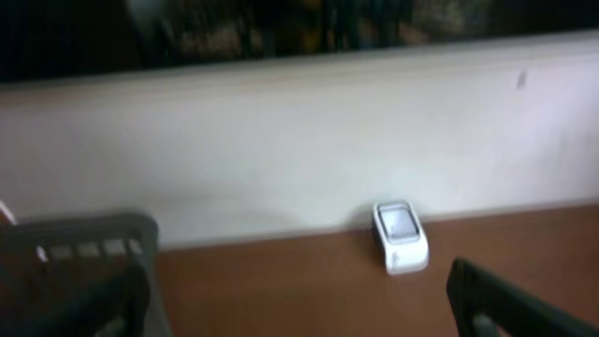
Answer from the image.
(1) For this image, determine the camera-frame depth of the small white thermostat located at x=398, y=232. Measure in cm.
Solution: The small white thermostat located at x=398, y=232 sits about 63.4 centimetres away.
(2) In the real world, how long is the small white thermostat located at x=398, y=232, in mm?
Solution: Around 146 millimetres, longest side.
